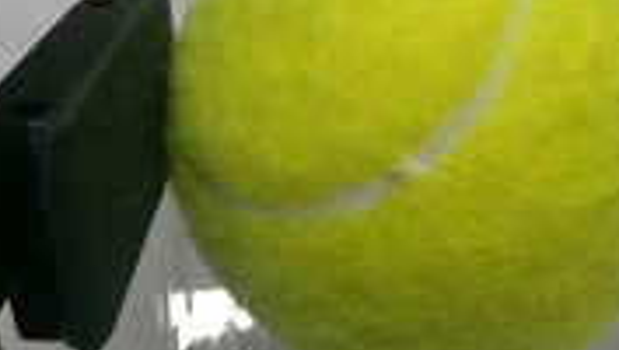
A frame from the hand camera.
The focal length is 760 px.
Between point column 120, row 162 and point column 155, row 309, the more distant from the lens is point column 155, row 309.
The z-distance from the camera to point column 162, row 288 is 164 mm.
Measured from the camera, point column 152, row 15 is 99 mm away.
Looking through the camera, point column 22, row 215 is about 80 mm away.
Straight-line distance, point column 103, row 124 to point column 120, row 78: 7 mm.
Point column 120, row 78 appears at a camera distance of 90 mm.
